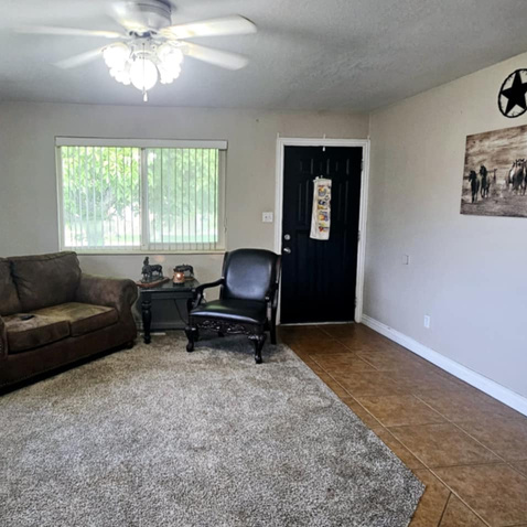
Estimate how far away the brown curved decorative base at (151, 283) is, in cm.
432.0
